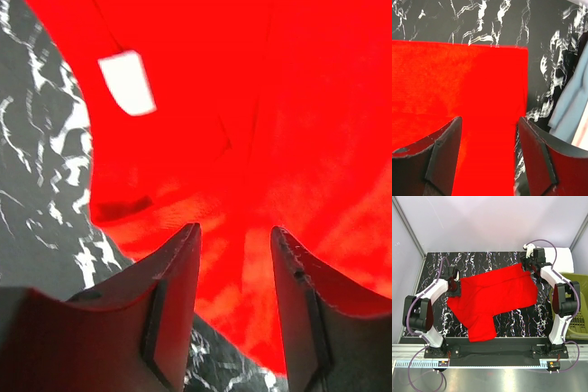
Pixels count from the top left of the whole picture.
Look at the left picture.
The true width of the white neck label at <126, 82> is 1.8 cm.
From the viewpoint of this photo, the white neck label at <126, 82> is 16.0 cm away.
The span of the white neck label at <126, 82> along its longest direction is 2.8 cm.
